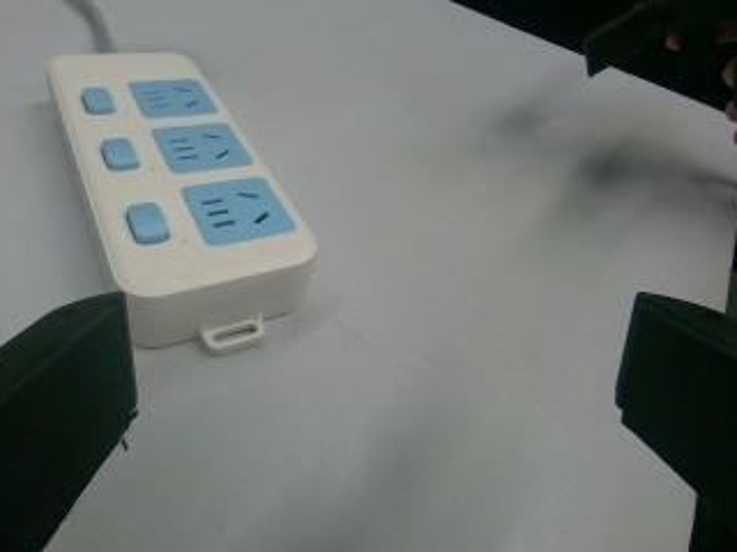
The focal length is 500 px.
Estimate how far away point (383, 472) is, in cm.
15.7
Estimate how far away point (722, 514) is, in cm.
6.7
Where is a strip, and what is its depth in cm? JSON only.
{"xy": [180, 192], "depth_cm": 18.6}
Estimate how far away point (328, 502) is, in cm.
14.8
